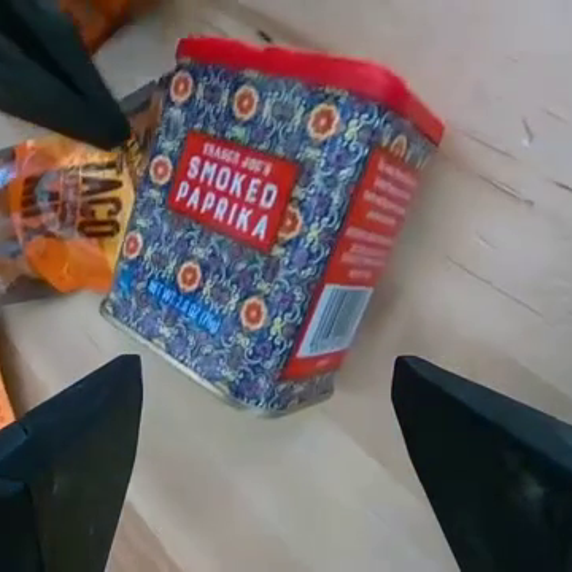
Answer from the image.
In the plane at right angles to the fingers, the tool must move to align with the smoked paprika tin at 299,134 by 1 centimeter to the right and 5 centimeters up.
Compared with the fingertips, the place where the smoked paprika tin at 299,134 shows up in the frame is higher.
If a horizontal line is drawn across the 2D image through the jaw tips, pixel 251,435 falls below it.
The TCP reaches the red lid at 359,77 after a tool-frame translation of 2 centimeters to the right, 6 centimeters up and 2 centimeters forward.
